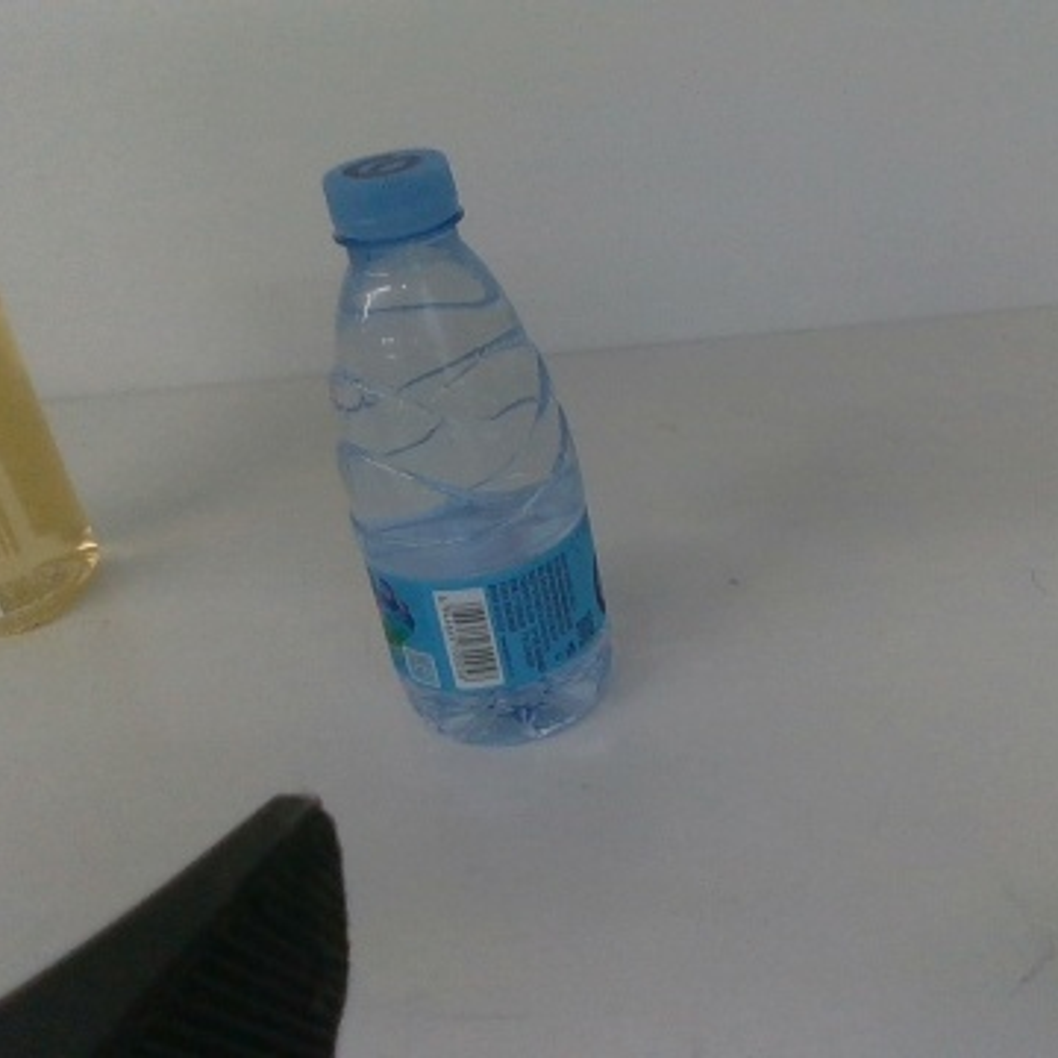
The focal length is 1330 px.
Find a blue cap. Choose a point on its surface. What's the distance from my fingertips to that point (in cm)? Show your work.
Where the fingertips would meet: pixel (726, 883), depth ≈ 11.9 cm
Blue cap: pixel (389, 189), depth ≈ 31.4 cm
Ahead = object depth - fingertip depth = 31.4 - 11.9 = 19.5 cm
Right of the fingertips ≈ -6.9 cm
Down from the fingertips ≈ -11.2 cm
Total distance = √(ahead² + right² + down²) = √(19.5² + (-6.9)² + (-11.2)²) = 23.5 cm
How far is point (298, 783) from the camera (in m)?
0.390
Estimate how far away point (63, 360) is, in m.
0.672
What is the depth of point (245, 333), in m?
0.659
